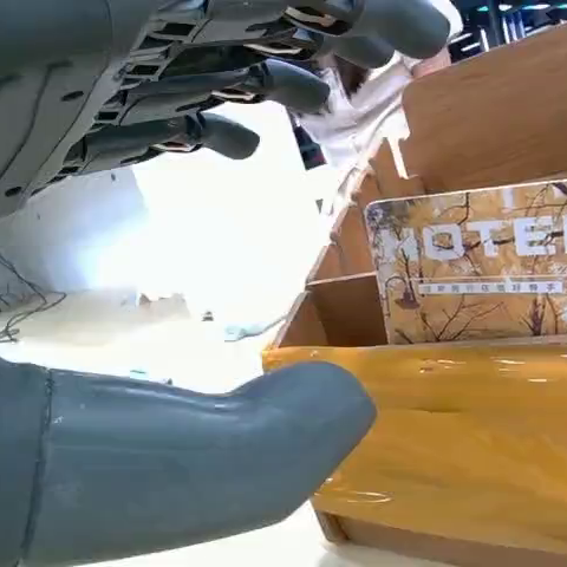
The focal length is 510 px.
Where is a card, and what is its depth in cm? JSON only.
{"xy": [500, 261], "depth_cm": 11.0}
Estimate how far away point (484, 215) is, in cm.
10.8
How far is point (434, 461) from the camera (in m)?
0.131
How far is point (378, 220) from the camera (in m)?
0.121
